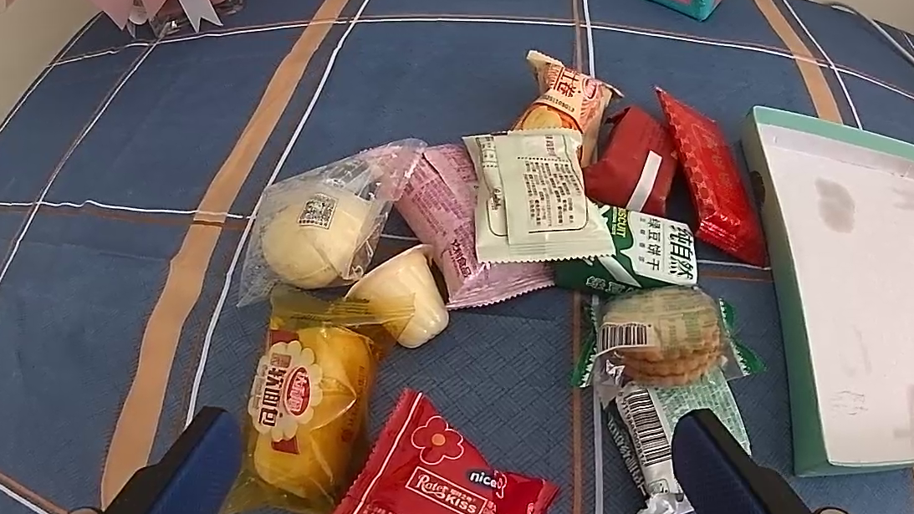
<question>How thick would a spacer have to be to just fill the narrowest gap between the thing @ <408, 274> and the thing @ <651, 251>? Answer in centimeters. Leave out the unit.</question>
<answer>6</answer>
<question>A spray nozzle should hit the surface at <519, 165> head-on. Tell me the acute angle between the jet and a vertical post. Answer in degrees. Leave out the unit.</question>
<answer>11</answer>
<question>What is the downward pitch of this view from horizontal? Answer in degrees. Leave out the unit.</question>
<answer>56</answer>
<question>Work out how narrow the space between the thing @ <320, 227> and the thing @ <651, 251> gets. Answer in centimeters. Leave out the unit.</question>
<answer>8</answer>
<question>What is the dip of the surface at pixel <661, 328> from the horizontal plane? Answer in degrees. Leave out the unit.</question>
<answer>29</answer>
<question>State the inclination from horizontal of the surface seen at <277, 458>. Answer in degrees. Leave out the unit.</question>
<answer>26</answer>
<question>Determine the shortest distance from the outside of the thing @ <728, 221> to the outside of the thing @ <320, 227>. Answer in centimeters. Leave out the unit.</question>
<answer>14</answer>
